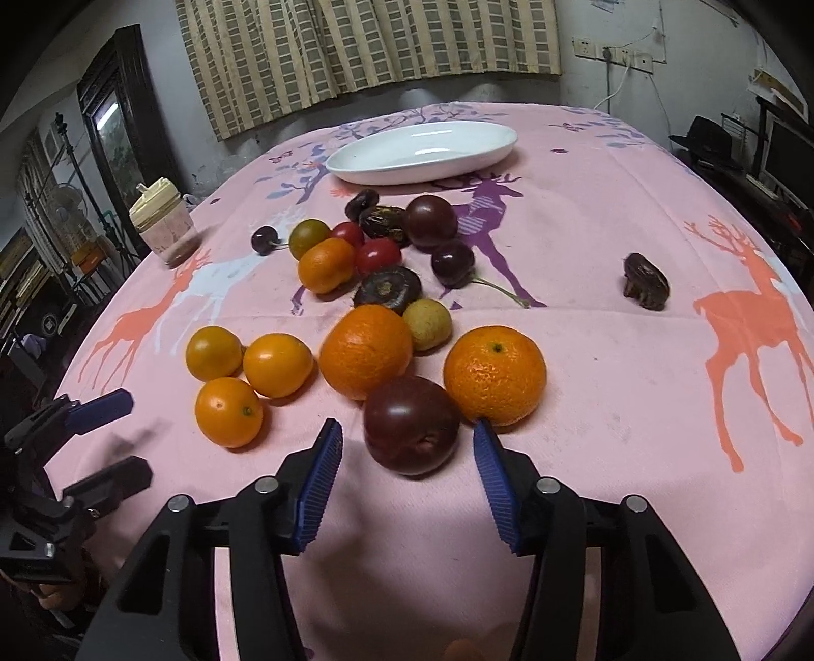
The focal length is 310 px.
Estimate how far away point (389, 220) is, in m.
0.23
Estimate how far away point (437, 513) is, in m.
0.11
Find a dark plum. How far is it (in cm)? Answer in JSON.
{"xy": [411, 424], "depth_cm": 10.6}
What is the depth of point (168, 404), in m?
0.18
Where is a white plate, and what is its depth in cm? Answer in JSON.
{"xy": [422, 152], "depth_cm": 39.1}
